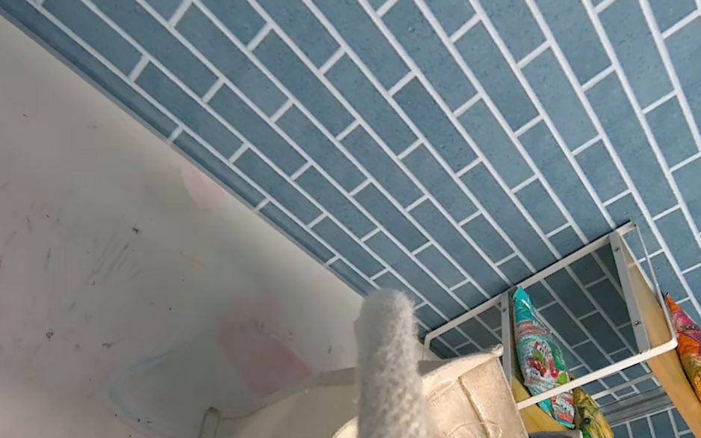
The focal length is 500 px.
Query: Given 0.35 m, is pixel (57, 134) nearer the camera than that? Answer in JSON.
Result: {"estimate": false}
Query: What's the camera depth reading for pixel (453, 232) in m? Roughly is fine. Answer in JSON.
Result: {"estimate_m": 0.70}
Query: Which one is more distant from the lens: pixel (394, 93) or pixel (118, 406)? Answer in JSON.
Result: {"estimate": "pixel (394, 93)"}
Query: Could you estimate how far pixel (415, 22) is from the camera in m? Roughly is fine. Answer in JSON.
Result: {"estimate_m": 0.54}
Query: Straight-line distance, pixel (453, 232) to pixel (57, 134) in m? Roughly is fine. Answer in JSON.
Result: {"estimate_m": 0.45}
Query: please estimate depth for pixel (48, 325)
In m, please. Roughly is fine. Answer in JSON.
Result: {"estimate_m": 0.43}
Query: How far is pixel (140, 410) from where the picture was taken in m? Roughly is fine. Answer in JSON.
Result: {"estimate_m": 0.44}
